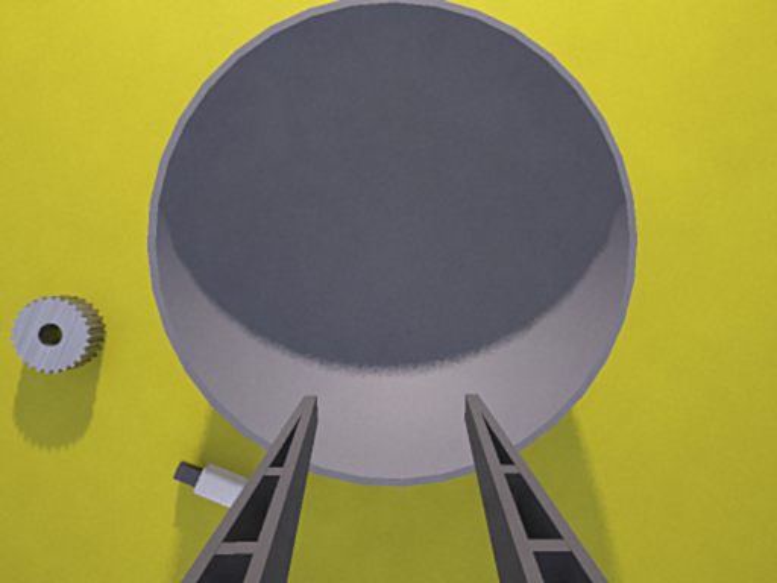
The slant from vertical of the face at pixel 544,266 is 39°.
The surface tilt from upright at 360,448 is 21°.
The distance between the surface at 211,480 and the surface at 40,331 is 11 cm.
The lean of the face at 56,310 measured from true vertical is 90°.
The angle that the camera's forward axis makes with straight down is 3°.
